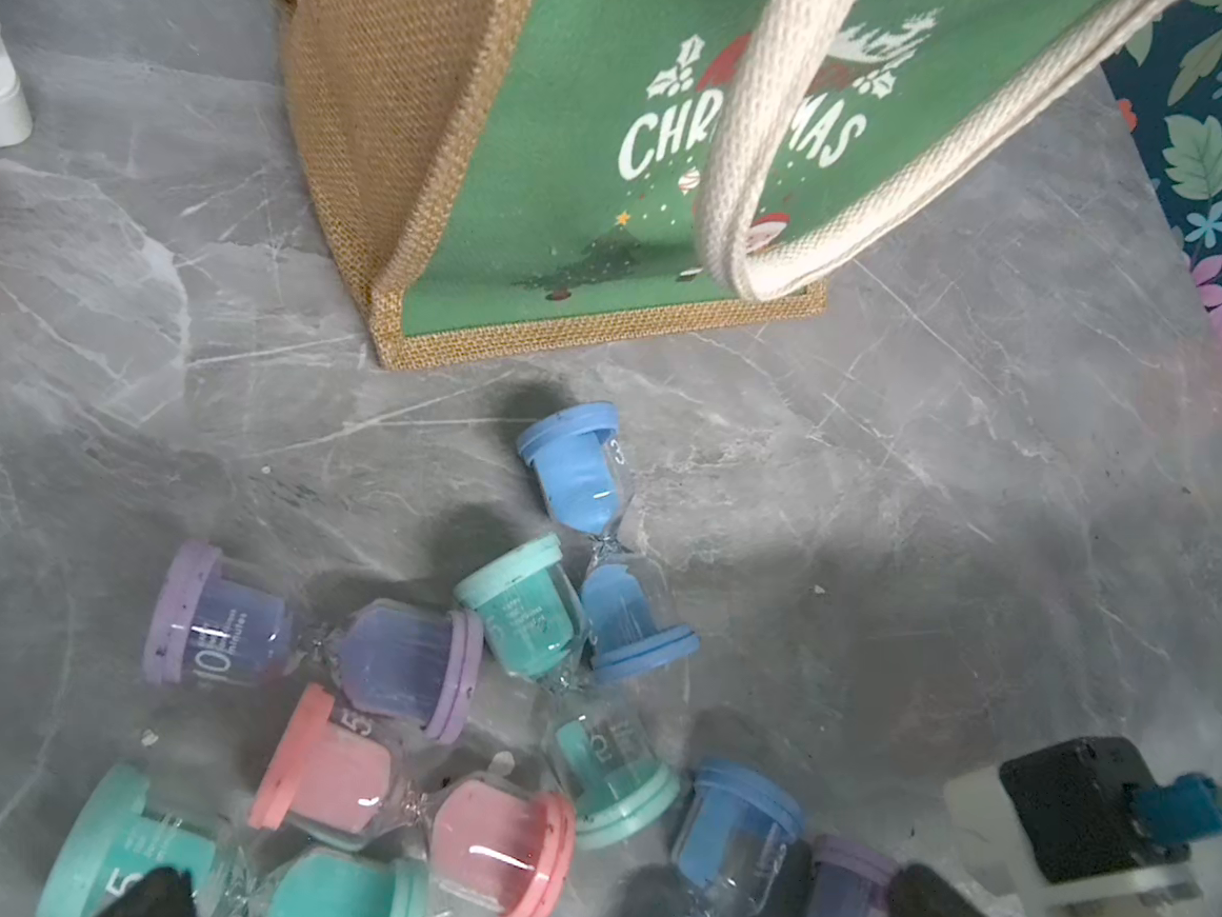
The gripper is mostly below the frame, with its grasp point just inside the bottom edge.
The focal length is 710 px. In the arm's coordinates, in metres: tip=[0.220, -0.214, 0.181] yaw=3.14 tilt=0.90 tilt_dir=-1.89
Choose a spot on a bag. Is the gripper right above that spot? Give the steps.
Bag: at (624, 73)
Where the gripper would land: (384, 838)
Gap right in the picture ≈ 0.033 m
Gap up in the picture ≈ 0.189 m
Picture right, in the arm's axes = (cos(yaw), sin(yaw)) = (cos(3.14), sin(3.14)) = (-1.000, 0.002)
Picture up, in the arm's axes = (-sin(yaw), cos(yaw)) = (-0.002, -1.000)
Move = gap right × picture right + gap up × picture up = 0.033 × (-1.000, 0.002) + 0.189 × (-0.002, -1.000) = (-0.033, -0.189) m
Goal = tip + move = (0.220, -0.214) + (-0.033, -0.189) = (0.187, -0.403) m
Distance to move = √((-0.033)² + (-0.189)²) = 0.192 m
Lined up (within 0.02 m)? 0.192 ≥ 0.02, so no
